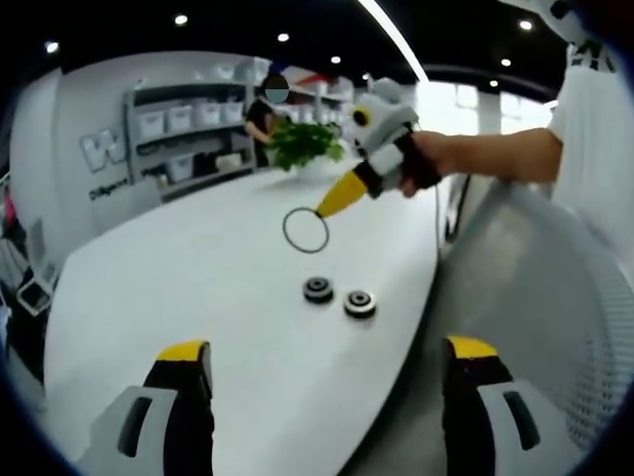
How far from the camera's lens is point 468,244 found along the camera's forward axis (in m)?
0.30

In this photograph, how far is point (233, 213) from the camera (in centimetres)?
66.8

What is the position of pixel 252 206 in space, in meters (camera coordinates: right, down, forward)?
(-0.219, -0.106, 0.714)

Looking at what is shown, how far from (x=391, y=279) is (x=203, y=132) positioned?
9.453 feet

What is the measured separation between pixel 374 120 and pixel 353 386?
28.7cm

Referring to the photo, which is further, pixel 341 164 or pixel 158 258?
pixel 341 164

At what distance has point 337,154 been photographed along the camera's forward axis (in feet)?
3.03

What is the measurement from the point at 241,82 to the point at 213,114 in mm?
521

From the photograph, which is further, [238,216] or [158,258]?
[238,216]

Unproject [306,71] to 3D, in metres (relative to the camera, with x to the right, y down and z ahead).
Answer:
(-0.213, -3.139, 3.236)

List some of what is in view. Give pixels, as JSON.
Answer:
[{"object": "ring", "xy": [288, 231]}]

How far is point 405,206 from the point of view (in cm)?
62.9

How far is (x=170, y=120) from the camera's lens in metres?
1.52

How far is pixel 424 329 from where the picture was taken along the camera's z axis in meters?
0.26

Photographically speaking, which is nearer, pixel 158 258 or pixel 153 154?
pixel 158 258

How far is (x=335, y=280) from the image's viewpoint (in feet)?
1.11

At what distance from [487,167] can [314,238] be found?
14.07 inches

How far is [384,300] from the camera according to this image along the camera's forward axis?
0.29 meters
